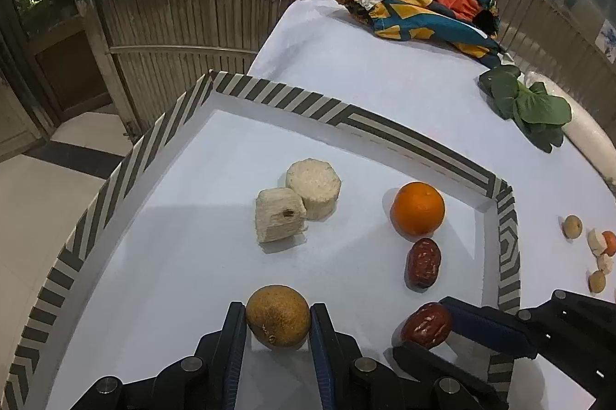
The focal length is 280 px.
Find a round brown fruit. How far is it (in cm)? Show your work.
Location: (277, 316)
Edge pixels: (277, 284), (277, 349)
Size in the image = 349 - 284 = 65 px
True size ~ 2.7 cm
Distance = focal length * true size / size in the image = 280 * 2.7 / 65 = 11.6 cm
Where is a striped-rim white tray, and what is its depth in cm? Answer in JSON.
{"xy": [417, 137], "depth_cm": 15.0}
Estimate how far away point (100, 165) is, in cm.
112.5
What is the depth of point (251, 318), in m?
0.111
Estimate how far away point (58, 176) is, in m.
1.097
